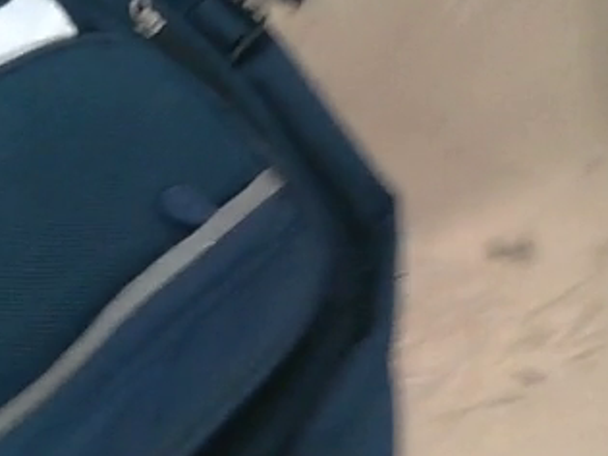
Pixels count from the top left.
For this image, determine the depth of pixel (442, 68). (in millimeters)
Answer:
479 millimeters
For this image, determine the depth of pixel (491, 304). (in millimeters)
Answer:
394 millimeters
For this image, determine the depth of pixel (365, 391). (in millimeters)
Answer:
257 millimeters
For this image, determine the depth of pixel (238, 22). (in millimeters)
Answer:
357 millimeters
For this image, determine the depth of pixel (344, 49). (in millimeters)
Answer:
462 millimeters
